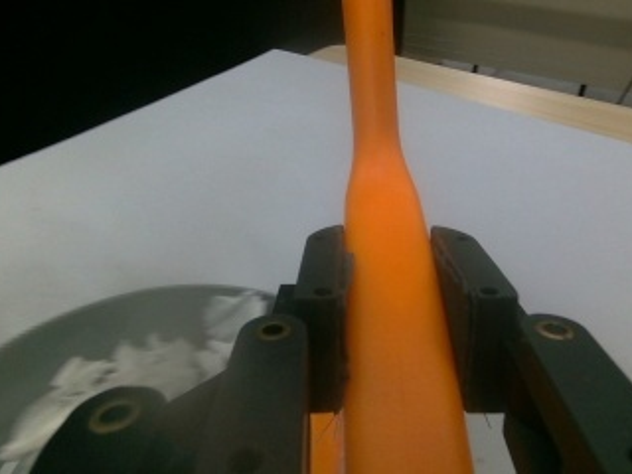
Q1. what's the gap in depth from the surface at (585, 271) to the surface at (243, 149)
Answer in a sentence.
A1. From the camera, the surface at (243, 149) is more distant than the surface at (585, 271) by 141 millimeters.

Q2. How much distance separates the camera from the surface at (158, 64)? Answer in a sentence.
A2. The distance from the camera to the surface at (158, 64) comes out to 589 millimeters.

Q3. closer to camera: the surface at (386, 255) or the surface at (54, 230)? Answer in a sentence.
A3. The nearer to the camera, of the surface at (386, 255) and the surface at (54, 230), is the surface at (386, 255).

Q4. Distance between the surface at (54, 230) and the surface at (386, 255) please
Answer in a sentence.
A4. The distance from the surface at (54, 230) to the surface at (386, 255) is 285 millimeters.

Q5. how far away is the surface at (380, 232) from the camera in this shot
Answer in a sentence.
A5. In this image, the depth of the surface at (380, 232) is roughly 104 millimeters.

